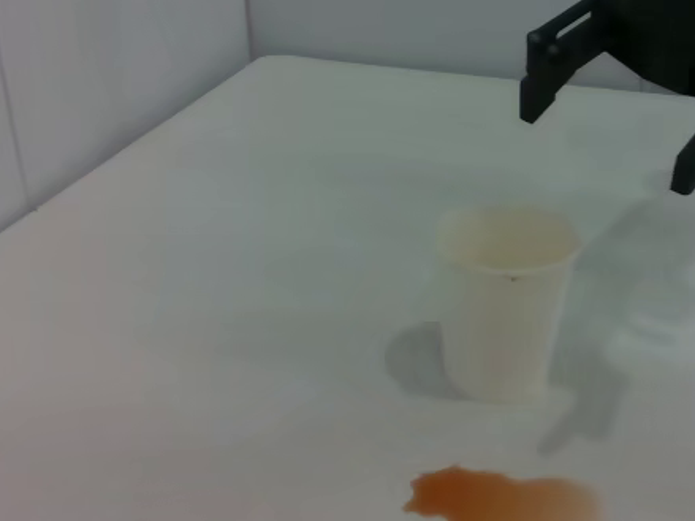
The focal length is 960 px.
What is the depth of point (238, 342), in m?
0.510
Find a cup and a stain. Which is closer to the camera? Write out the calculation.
Cup: at (507, 254), depth ≈ 49.0 cm
Stain: at (493, 507), depth ≈ 40.9 cm
Comparison: 40.9 < 49.0
Closer to the camera: stain
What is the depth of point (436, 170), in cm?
72.8
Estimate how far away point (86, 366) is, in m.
0.486
